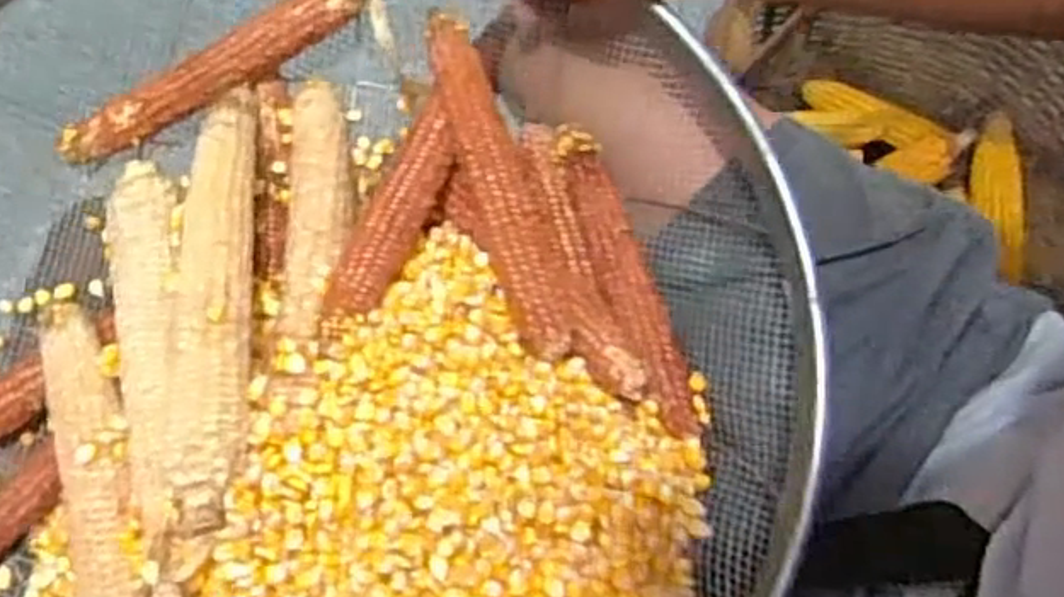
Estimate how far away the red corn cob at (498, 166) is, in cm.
53.2
